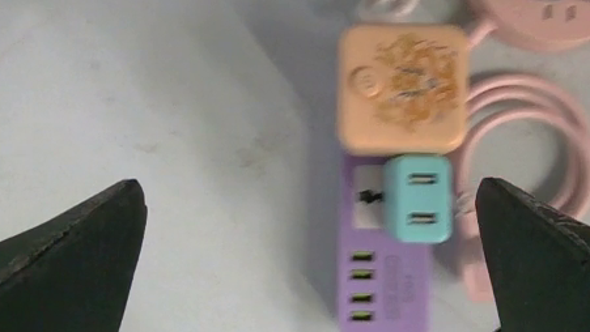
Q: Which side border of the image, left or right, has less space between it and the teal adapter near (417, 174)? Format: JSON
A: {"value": "right"}
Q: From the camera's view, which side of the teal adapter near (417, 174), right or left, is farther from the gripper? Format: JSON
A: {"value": "right"}
